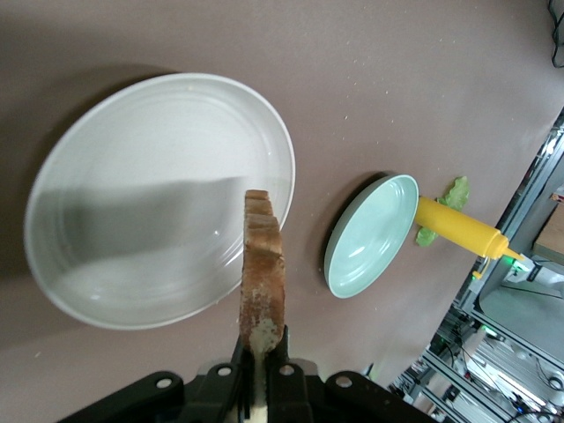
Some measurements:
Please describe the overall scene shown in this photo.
A black gripper holds a piece of bread upright over a brownish surface, next to a large white plate. A smaller pale green dish, a yellow bottle and a green leafy item lie to the right. Metal framing and cables are visible in the background at the right side.

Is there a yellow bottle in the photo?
Yes, there is.

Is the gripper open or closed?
The gripper is closed on a piece of bread.

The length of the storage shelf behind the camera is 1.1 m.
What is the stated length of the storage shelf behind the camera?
1.1 m

Distance from camera: which is greater, the slice seen at column 263, row 274 or the plate seen at column 132, row 211?
the plate

